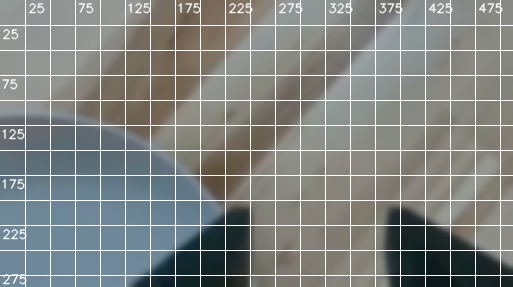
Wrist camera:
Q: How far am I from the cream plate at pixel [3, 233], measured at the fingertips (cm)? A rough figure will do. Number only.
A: 18
